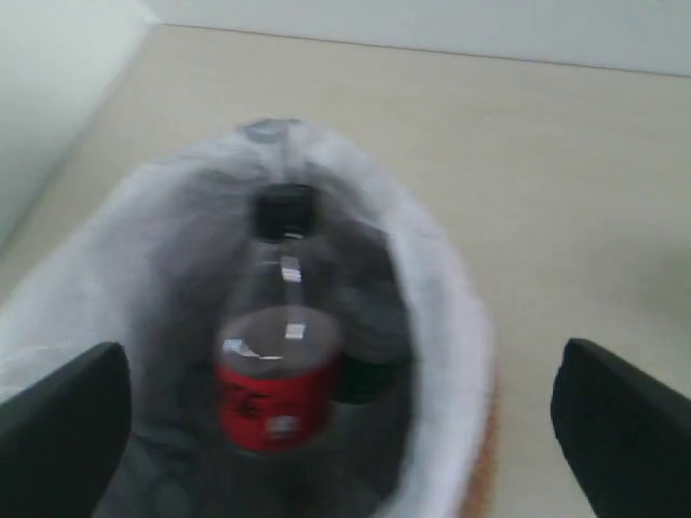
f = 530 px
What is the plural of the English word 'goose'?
The plural of 'goose' is 'geese'.
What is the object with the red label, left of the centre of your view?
It's a bottle of dark drink with a black cap.
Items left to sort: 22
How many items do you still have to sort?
I still have 22 items to sort.
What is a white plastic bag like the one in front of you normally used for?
Holding or carrying things, or lining a bin.
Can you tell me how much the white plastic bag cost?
No, I can't tell its price.
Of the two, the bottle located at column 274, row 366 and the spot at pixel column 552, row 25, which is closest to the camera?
bottle located at column 274, row 366
